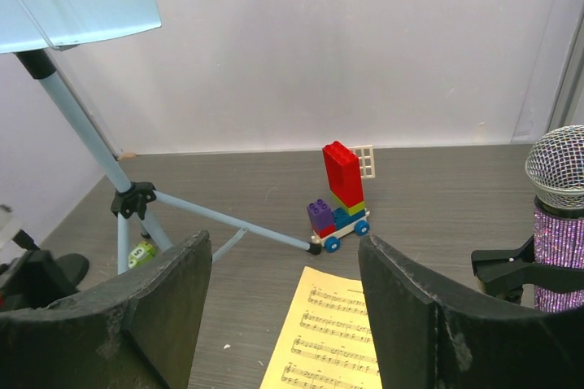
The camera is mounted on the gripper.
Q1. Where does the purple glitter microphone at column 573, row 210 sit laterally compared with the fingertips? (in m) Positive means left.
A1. -0.195

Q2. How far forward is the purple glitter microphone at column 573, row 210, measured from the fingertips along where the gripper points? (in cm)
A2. 6.2

